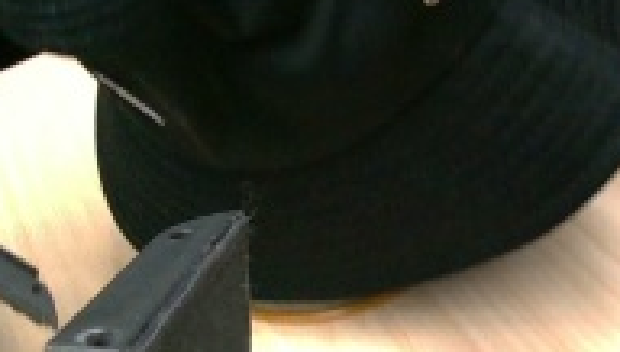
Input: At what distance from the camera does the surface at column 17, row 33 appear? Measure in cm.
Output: approximately 22.8 centimetres
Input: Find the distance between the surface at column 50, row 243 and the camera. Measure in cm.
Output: approximately 41.6 centimetres
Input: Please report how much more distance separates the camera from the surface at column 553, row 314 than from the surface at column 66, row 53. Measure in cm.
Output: approximately 7.9 centimetres
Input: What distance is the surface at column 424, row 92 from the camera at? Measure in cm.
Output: approximately 22.2 centimetres
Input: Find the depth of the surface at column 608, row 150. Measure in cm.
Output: approximately 22.0 centimetres
